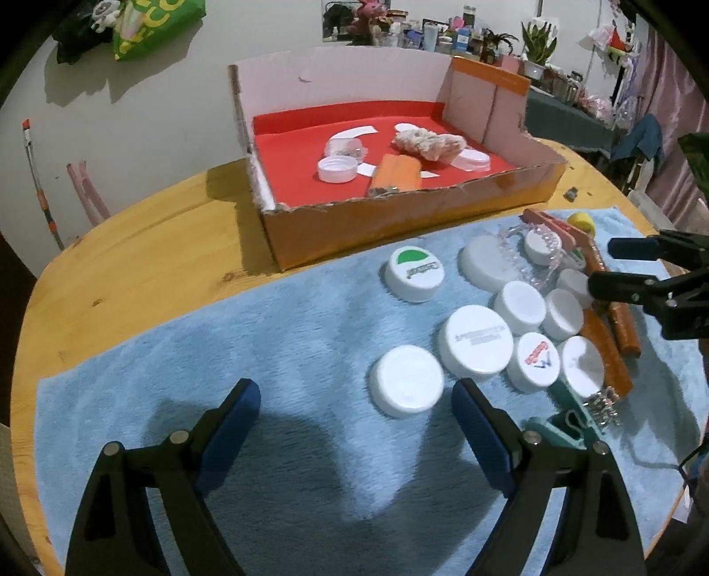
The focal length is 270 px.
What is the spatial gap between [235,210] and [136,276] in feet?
0.331

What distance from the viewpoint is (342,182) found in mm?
200

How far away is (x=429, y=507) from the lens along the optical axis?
90 mm

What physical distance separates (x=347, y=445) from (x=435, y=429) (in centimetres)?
4.0

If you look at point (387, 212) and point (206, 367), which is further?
point (387, 212)

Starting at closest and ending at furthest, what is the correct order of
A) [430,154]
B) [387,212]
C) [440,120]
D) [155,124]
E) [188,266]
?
[387,212]
[188,266]
[430,154]
[440,120]
[155,124]

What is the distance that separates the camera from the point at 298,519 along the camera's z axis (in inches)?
3.46

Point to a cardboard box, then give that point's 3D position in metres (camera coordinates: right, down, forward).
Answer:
[399,217], at (0.026, -0.052, 0.153)

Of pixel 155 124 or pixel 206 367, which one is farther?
pixel 155 124

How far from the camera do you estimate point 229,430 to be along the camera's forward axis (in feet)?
0.259

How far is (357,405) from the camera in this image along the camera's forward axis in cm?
11.6

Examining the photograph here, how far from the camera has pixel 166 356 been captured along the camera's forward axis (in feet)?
0.411

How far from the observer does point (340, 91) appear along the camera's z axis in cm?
24.0

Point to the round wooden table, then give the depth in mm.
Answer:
(146, 265), 172 mm

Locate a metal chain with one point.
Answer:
[605,406]

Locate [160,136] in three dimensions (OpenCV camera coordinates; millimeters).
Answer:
(-736, -641, 676)

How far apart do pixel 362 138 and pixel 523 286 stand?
22.9 centimetres

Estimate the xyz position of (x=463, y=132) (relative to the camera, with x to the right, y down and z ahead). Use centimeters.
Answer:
(14.5, -23.3, 28.8)

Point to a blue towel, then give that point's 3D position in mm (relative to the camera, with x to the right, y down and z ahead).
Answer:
[265, 336], at (-46, 16, 135)

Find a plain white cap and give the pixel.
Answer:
(407,387)

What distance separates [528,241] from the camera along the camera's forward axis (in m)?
0.162

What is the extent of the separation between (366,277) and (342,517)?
124 millimetres

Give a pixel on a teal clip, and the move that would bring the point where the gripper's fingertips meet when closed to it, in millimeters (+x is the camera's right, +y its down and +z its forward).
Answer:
(563, 420), offset (108, 24, -30)
